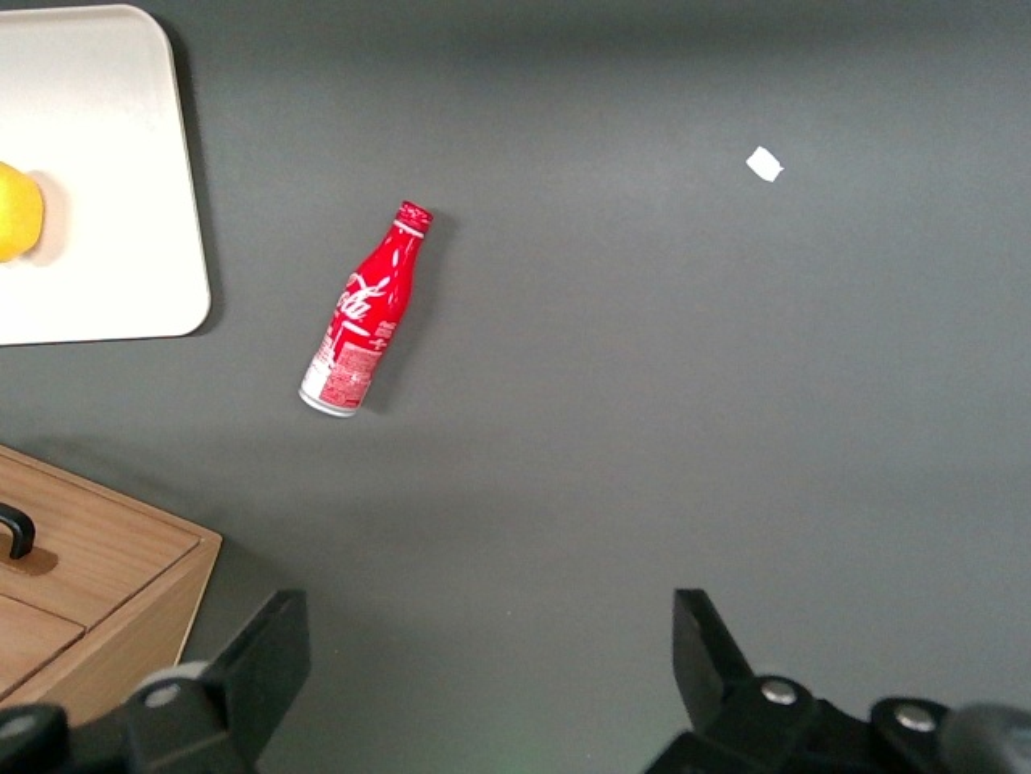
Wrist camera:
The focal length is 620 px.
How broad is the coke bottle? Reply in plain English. Something like 4.8 cm.
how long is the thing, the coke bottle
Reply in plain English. It's about 18.5 cm long.
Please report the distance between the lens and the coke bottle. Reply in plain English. 49.7 cm, roughly.
